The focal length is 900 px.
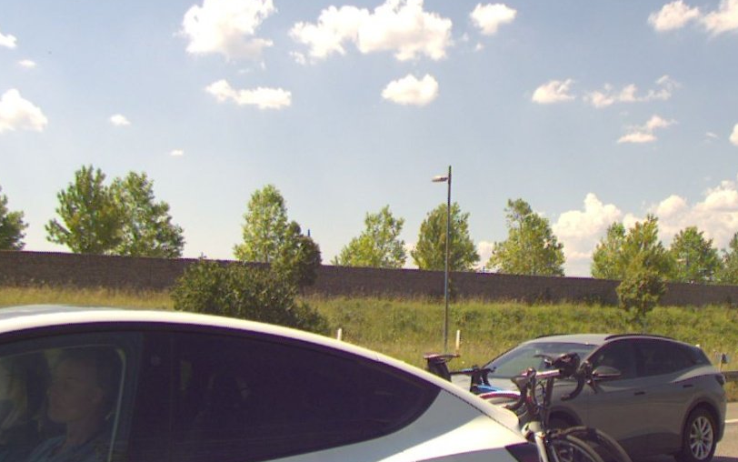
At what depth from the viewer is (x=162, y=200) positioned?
68642 mm

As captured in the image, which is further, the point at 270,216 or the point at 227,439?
the point at 270,216

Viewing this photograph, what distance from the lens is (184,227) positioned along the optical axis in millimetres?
69624

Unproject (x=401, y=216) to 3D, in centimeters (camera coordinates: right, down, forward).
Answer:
(283, -108, 7780)

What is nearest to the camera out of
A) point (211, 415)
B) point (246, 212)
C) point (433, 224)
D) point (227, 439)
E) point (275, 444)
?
point (211, 415)

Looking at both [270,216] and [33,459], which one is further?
[270,216]

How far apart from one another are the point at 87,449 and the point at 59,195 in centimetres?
4397

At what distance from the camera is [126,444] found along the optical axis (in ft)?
11.7

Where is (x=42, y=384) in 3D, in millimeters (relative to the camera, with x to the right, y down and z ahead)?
(-921, 418, 2557)

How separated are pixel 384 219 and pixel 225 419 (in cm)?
7551

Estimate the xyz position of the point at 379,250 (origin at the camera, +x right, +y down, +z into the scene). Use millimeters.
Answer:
(913, 1694, 77195)

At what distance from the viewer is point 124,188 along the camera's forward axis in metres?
69.2

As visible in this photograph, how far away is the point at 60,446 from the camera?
13.0ft

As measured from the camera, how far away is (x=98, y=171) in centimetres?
4581

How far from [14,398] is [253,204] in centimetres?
7127

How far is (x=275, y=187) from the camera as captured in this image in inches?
2883

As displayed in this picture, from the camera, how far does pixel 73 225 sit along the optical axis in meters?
44.0

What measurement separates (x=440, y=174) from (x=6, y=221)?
4202cm

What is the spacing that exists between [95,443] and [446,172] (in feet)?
89.6

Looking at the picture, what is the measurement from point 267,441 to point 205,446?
0.43 m

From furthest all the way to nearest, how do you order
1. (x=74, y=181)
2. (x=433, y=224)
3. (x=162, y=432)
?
(x=433, y=224), (x=74, y=181), (x=162, y=432)

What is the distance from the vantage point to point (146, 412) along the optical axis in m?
2.68
